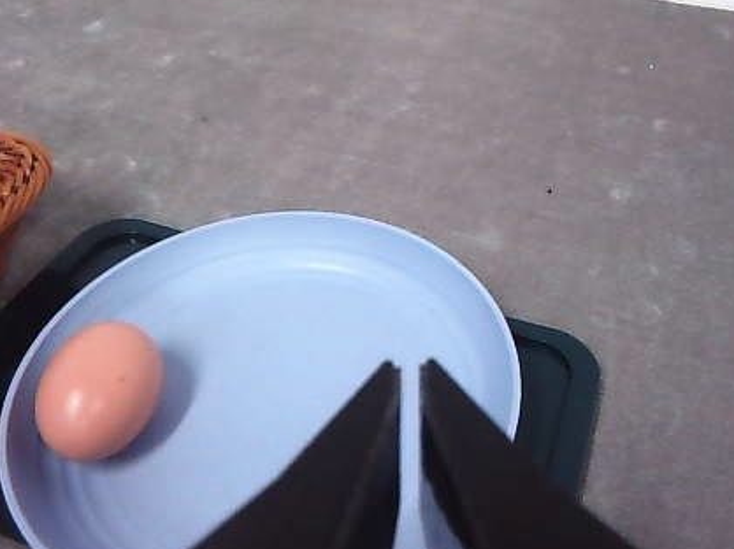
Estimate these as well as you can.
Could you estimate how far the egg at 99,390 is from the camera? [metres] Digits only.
0.290
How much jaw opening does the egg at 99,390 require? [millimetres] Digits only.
43
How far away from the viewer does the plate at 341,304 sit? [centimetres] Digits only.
37.3
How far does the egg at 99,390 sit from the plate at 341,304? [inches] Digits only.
4.6
